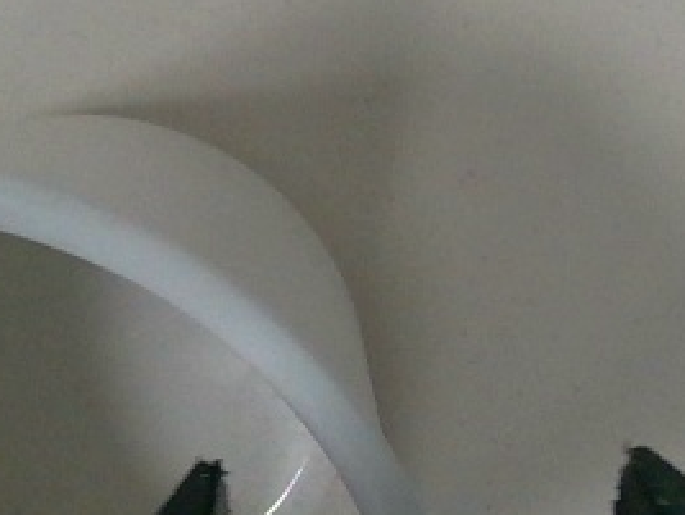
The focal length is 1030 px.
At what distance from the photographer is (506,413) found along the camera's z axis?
0.587ft

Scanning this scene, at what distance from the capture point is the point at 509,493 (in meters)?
0.182

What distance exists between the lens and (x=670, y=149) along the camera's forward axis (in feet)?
0.565

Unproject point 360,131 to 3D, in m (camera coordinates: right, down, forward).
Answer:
(0.003, -0.021, 0.169)

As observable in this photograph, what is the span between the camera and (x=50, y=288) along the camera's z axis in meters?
0.164

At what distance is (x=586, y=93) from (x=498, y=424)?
58 millimetres

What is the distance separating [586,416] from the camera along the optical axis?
0.590 feet

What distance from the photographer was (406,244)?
173mm

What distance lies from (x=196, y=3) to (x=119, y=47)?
1.4 cm

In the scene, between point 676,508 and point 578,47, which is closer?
point 676,508

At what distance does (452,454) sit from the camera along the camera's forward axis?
0.589 ft

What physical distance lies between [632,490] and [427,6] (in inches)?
3.72

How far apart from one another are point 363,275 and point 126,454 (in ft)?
0.163

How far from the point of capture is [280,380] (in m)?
0.085

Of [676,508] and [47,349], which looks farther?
[47,349]

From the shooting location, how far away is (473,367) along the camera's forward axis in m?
0.177

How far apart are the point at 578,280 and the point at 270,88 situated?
6.1 centimetres

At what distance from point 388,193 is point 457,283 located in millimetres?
19

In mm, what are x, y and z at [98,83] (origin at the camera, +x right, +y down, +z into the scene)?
(-40, -29, 166)

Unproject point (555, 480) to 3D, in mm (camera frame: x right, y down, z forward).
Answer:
(37, 39, 182)
